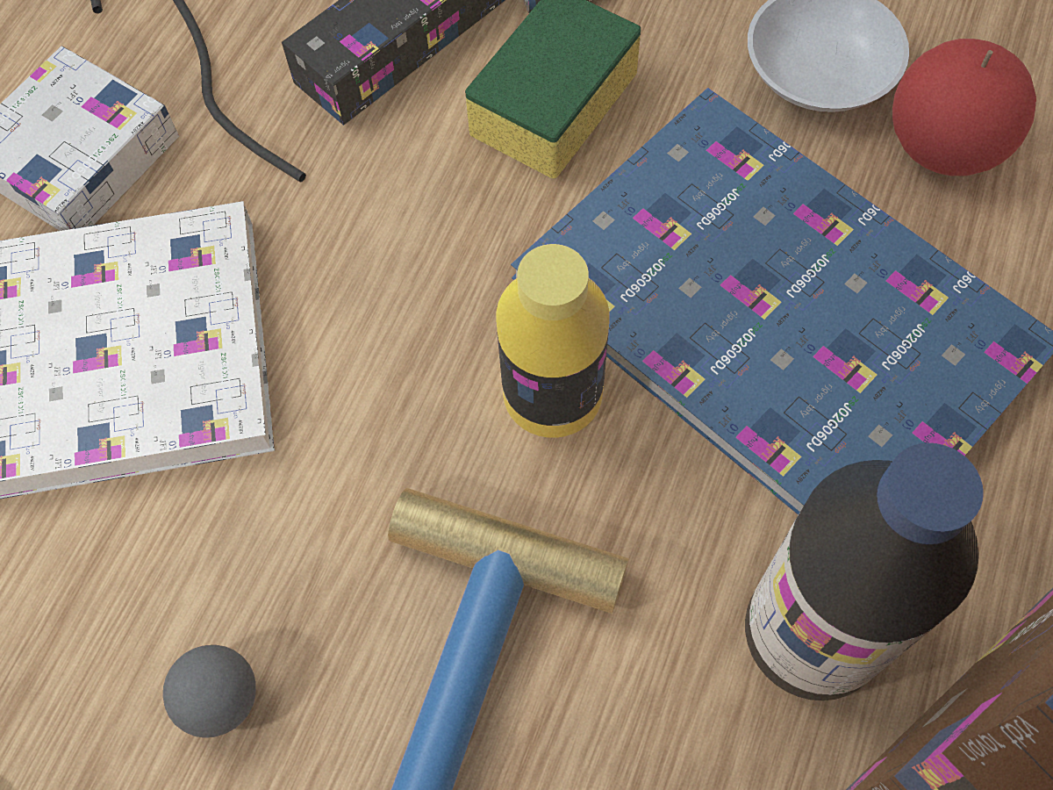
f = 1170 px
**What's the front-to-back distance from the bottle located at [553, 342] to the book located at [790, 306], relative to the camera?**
about 9.3 cm

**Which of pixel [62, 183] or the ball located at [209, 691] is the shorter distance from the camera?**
the ball located at [209, 691]

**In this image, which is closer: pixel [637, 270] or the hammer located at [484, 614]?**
the hammer located at [484, 614]

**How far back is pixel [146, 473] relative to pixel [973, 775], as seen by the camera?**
about 23.6 cm

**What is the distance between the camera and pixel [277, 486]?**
about 57.7 cm

